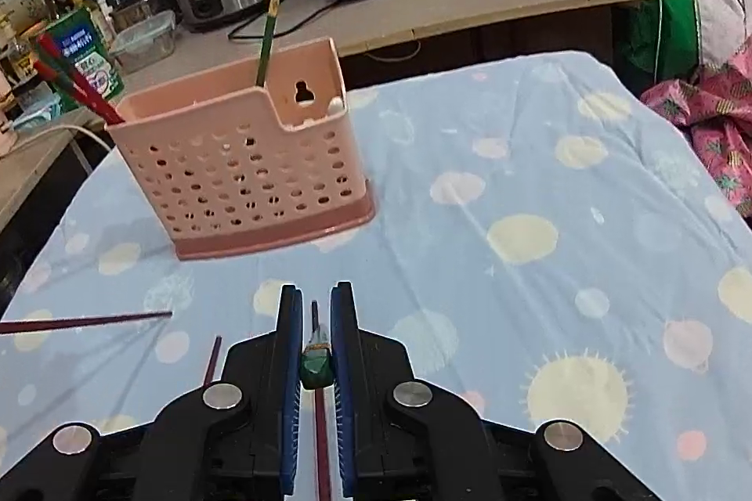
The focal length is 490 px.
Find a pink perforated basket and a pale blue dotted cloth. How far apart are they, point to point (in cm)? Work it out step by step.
Pink perforated basket: at (238, 168), depth: about 37.0 cm
Pale blue dotted cloth: at (551, 254), depth: about 31.5 cm
Difference in the image plane: about 23.5 cm
Depth difference = 37.0 - 31.5 = 5.5 cm
Total distance = sqrt(difference in the image plane^2 + depth difference^2) = sqrt(23.5^2 + 5.5^2) = 24.1 cm
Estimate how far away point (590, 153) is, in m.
0.386
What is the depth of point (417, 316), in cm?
31.1
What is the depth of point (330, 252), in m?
0.388
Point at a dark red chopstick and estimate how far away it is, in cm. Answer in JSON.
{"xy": [134, 317], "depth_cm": 38.3}
